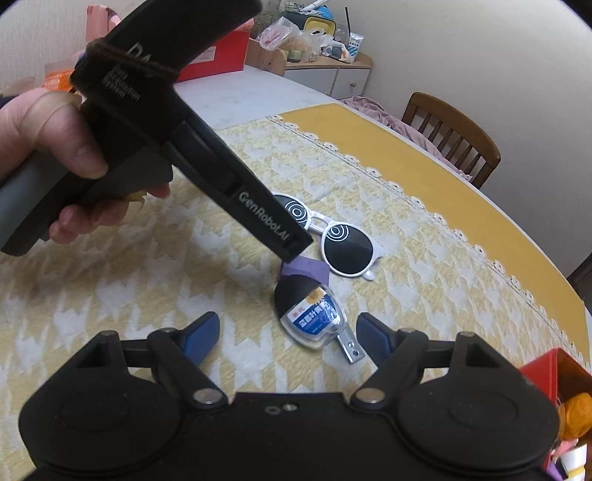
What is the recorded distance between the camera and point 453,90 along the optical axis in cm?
79.6

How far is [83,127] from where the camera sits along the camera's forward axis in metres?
0.08

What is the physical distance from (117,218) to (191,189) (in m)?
0.12

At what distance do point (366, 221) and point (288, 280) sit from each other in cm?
12.9

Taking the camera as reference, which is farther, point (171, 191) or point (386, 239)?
point (386, 239)

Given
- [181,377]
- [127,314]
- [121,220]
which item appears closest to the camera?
[181,377]

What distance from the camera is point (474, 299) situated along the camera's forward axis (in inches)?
9.49

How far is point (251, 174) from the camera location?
0.11 m

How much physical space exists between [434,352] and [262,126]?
1.203ft

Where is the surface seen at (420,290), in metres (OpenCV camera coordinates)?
(0.121, 0.035, 0.233)

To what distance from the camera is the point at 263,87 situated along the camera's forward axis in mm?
489

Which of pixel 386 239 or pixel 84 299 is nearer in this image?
pixel 84 299

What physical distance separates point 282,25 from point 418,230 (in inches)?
24.04

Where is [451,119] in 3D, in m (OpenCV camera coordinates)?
(0.609, -0.503, 0.823)

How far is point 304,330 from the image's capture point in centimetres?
17.3

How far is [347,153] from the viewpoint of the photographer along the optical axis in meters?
0.36

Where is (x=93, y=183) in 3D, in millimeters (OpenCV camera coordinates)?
(-103, -36, 115)

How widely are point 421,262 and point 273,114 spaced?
12.54 inches

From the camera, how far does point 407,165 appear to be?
1.267 feet

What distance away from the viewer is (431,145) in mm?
804

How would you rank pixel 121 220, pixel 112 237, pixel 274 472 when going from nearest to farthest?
pixel 274 472
pixel 121 220
pixel 112 237

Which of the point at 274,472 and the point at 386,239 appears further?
the point at 386,239

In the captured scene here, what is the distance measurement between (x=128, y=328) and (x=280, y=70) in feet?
2.15
